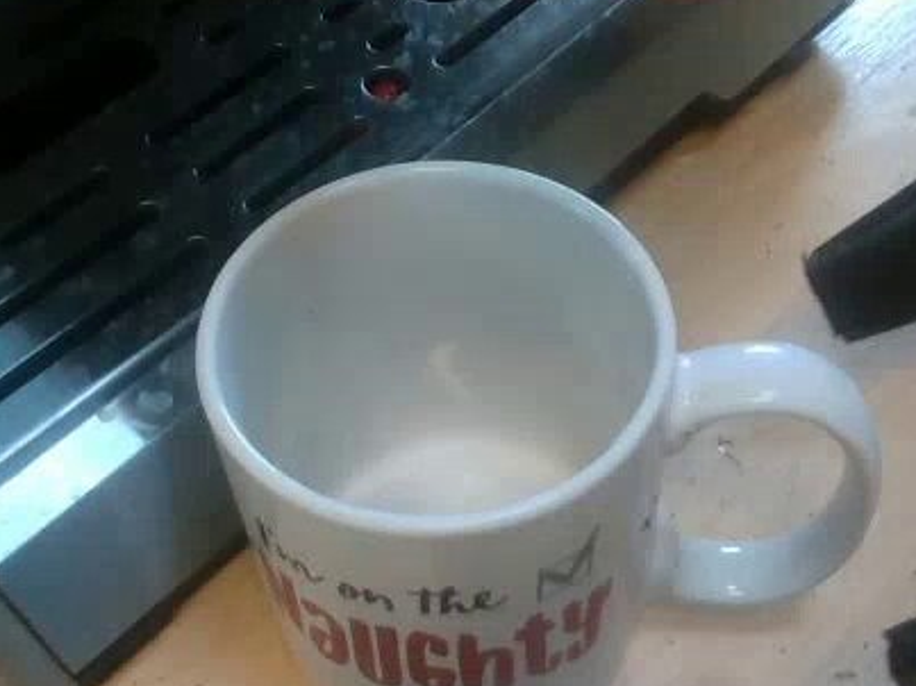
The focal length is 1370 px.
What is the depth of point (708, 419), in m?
0.244
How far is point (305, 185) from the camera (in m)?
0.302
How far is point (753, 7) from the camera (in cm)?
36.6
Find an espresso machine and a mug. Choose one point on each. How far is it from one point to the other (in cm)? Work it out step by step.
Espresso machine: pixel (69, 89), depth ≈ 32.2 cm
Mug: pixel (448, 385), depth ≈ 30.2 cm
Offset across the image ≈ 11.3 cm
Depth offset = 32.2 − 30.2 = 2.0 cm
Distance = √(offset across the image² + depth offset²) = √(11.3² + 2.0²) = 11.5 cm
